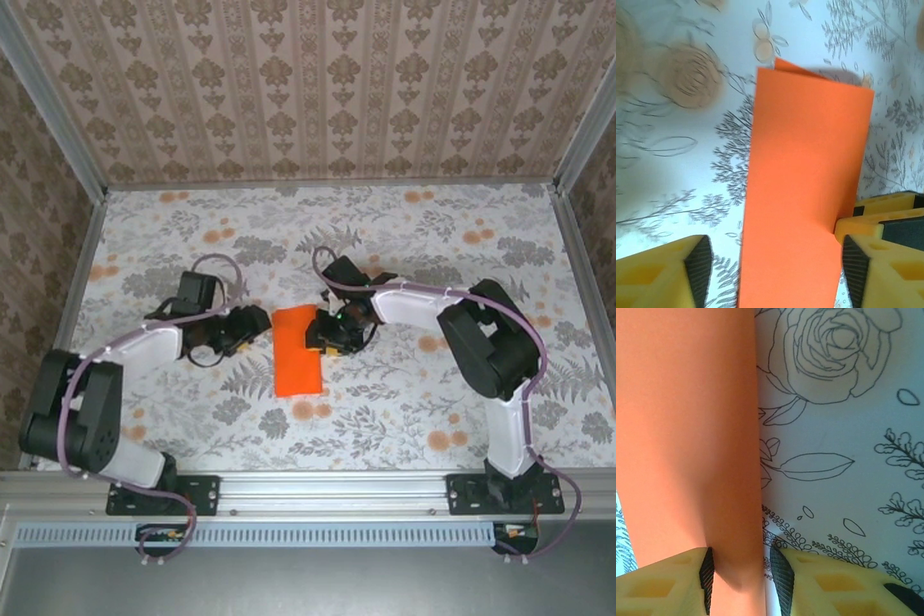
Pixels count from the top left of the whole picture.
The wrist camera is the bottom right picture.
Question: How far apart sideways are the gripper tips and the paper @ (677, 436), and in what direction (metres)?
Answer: Left 0.023 metres

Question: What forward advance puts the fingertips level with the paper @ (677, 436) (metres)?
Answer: Approx. 0.009 metres

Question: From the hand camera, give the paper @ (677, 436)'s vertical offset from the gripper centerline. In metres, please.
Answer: Up 0.044 metres

